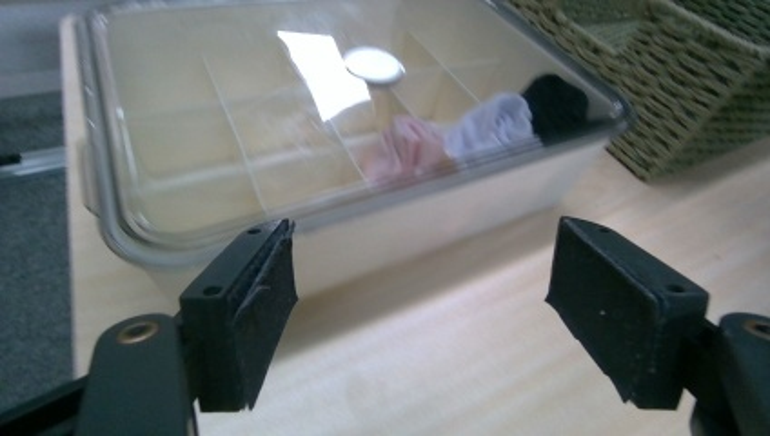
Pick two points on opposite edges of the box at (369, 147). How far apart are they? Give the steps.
Physical span ≈ 27.8 cm
Edges: (83, 150), (604, 145)
Span in the image = √((604 − 83)² + (150 − 145)²) = 521 px
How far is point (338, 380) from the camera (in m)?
0.198
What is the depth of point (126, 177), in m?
0.173
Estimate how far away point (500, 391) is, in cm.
20.7
